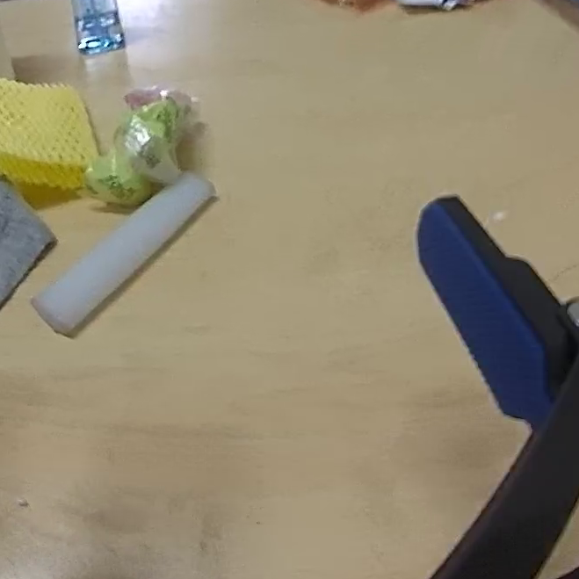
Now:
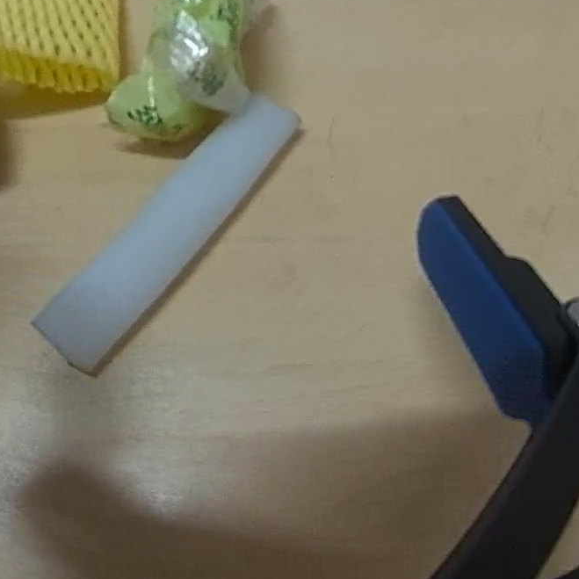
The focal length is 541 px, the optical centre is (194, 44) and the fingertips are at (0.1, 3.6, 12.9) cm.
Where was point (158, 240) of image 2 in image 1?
[116, 255]
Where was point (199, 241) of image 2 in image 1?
[145, 256]
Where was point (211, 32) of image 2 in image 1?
[152, 128]
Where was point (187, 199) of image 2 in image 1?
[137, 231]
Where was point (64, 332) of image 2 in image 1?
[52, 307]
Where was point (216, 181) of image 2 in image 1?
[156, 222]
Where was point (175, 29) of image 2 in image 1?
[129, 126]
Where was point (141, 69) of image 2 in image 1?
[108, 153]
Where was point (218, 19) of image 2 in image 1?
[157, 121]
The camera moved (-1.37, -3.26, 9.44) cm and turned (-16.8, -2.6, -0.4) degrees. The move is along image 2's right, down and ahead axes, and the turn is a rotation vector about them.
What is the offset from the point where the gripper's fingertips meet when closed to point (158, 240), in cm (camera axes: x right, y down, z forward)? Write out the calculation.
Same point in image 1: (116, 255)
Lens distortion: significant, but it mostly cancels in the depth
Without the rotation = (116, 255) rotated by (16.8, 2.6, 0.4) degrees = (144, 86)
Parallax in y = 86 - 240 = -154 px
Pixels from centre = 86 - 44 = 42 px
Depth = (focal length * move down - pixels from centre * move ahead) / parallax = (541 * (-3.26) - 42 * 9.44) / (-154) = (-1763.66 - 396.48) / (-154) = -2160.14 / (-154) = 14.0 cm
Right of the camera ~ -1.0 cm
Down from the camera ~ 5.3 cm
Offset = (right, down, depth) - fingertips = (-1.0, 5.3, 14.0) - (0.1, 3.6, 12.9) = (-1.1, 1.7, 1.1) cm
If I closed now, would that point be between the fingertips? no
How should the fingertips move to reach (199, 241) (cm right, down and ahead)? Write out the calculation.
Same point in image 1: (145, 256)
Lens distortion: significant, but it mostly cancels in the depth
Without the rotation = (145, 256) rotated by (16.8, 2.6, 0.4) degrees = (171, 87)
Parallax in y = 87 - 241 = -154 px
Pixels from centre = 87 - 44 = 43 px
Depth = (focal length * move down - pixels from centre * move ahead) / parallax = (541 * (-3.26) - 43 * 9.44) / (-154) = (-1763.66 - 405.92) / (-154) = -2169.58 / (-154) = 14.1 cm
Right of the camera ~ 0.1 cm
Down from the camera ~ 5.4 cm
Offset = (right, down, depth) - fingertips = (0.1, 5.4, 14.1) - (0.1, 3.6, 12.9) = (0.0, 1.8, 1.2) cm
If I closed now, would that point be between the fingertips? no
